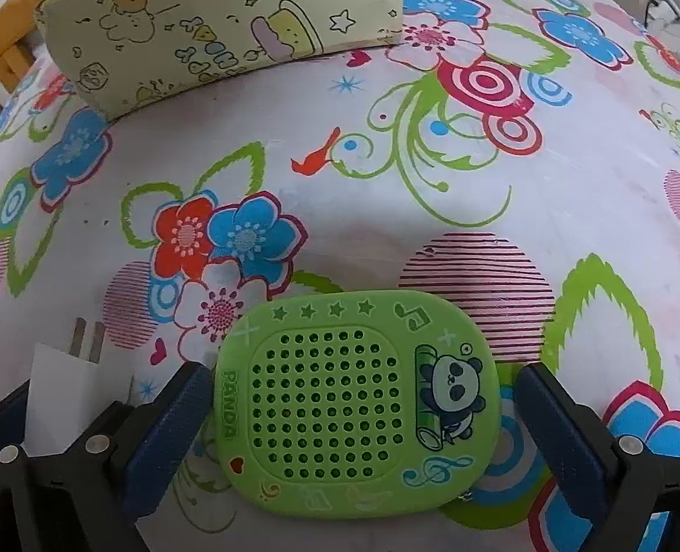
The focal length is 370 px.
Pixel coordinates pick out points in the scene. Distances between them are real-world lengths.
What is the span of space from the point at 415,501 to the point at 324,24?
21.2cm

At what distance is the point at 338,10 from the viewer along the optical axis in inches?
5.99

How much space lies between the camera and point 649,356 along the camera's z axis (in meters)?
0.101

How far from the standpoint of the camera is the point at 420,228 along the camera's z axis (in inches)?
5.26

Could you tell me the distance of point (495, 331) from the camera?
0.116 metres

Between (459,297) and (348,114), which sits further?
(348,114)

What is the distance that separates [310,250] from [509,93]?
133 millimetres

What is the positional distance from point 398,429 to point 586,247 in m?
0.102

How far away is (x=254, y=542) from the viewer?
0.097m

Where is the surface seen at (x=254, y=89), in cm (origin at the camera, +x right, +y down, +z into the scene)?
(-4.8, -10.1, 17.8)

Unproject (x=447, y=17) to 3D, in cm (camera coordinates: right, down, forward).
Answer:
(7.0, -17.5, 19.4)

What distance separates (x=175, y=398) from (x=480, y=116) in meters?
0.168

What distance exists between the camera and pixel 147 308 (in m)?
0.134

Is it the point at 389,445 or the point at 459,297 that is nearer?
the point at 389,445

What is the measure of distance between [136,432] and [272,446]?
4.4 centimetres

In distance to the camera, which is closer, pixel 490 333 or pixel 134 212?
pixel 490 333

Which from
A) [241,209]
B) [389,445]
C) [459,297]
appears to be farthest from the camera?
[241,209]

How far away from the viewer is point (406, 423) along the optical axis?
0.101m

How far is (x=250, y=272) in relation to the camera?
134mm

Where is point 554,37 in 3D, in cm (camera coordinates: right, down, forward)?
(14.6, -16.5, 18.0)

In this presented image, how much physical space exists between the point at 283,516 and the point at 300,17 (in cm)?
21.7

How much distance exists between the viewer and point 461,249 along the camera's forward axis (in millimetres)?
129

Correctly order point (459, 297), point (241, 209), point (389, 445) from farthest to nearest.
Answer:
point (241, 209), point (459, 297), point (389, 445)
